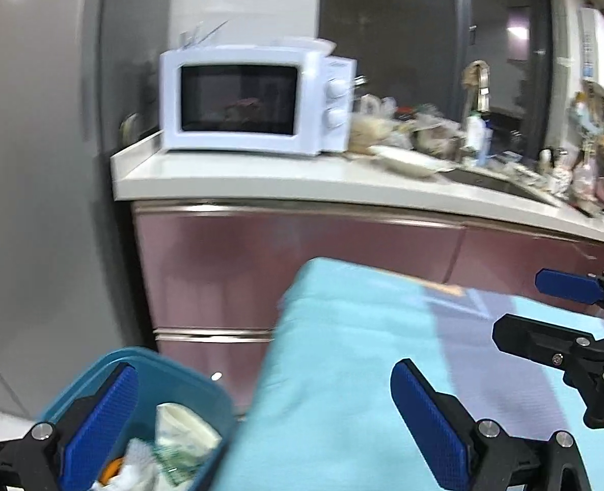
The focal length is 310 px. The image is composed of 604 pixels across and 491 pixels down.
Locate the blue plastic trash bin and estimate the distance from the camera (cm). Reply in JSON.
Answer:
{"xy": [138, 456], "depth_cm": 30.0}

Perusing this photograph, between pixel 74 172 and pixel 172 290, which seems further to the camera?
pixel 172 290

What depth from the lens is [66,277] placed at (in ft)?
1.614

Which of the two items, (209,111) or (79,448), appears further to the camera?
(209,111)

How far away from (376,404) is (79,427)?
0.850 feet

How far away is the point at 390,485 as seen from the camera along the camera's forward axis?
0.609ft

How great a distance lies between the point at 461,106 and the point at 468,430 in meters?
1.587

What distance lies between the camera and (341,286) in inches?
16.66

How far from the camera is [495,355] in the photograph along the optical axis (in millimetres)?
327

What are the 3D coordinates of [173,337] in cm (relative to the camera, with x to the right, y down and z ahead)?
(-29.8, 21.2, 66.3)

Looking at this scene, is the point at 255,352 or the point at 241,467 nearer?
the point at 241,467

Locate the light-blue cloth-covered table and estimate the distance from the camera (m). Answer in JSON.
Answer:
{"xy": [337, 431], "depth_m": 0.230}

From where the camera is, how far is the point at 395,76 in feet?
3.775

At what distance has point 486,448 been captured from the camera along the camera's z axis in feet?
0.187

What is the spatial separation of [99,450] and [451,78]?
1618 mm

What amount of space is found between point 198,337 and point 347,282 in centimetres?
42.3

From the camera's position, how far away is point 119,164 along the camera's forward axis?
0.527 m

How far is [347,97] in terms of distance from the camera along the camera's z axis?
28.10 inches

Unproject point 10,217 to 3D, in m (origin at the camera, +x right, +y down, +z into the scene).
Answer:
(-0.547, -0.074, 0.401)
